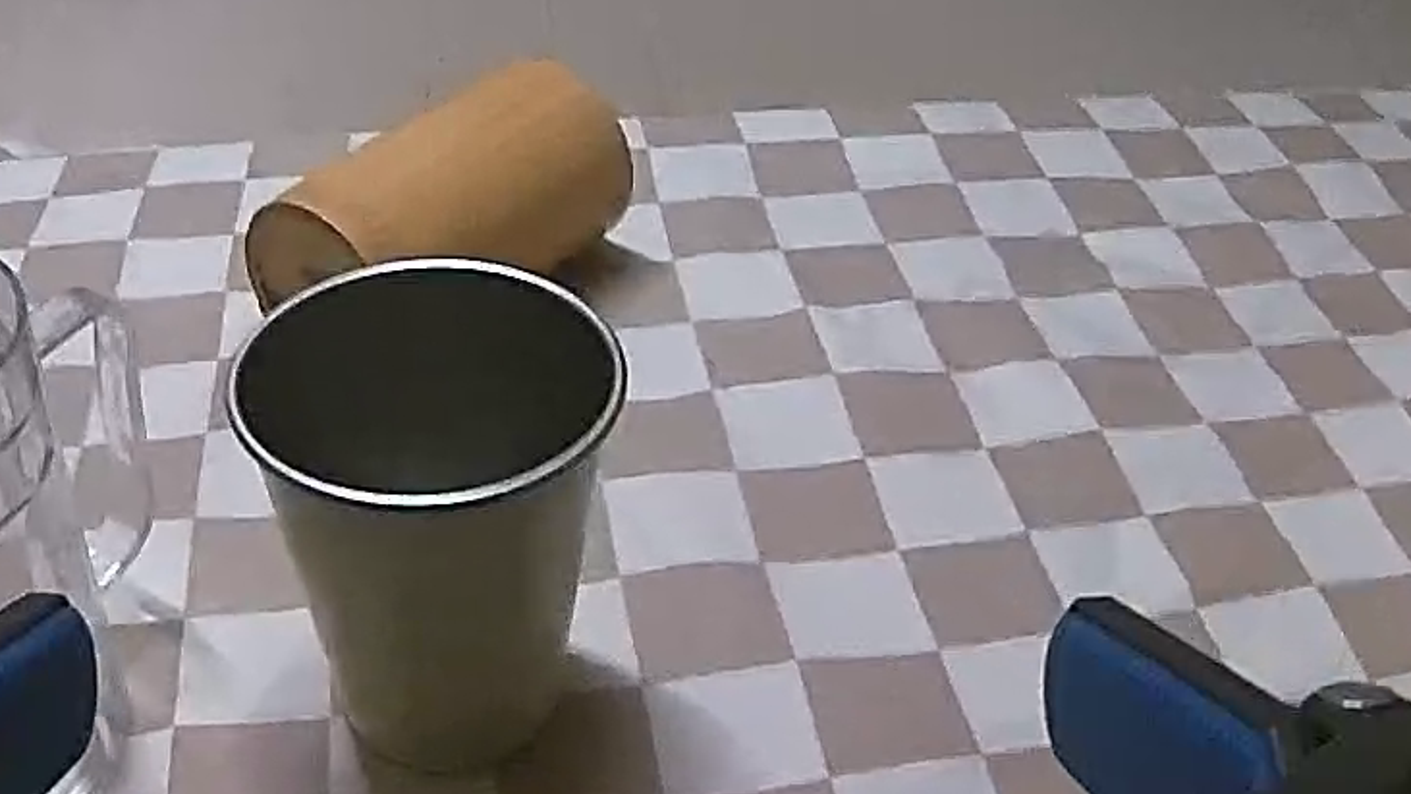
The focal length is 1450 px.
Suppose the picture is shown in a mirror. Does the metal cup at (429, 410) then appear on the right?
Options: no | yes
yes
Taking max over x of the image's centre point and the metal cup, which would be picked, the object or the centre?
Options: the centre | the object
the centre
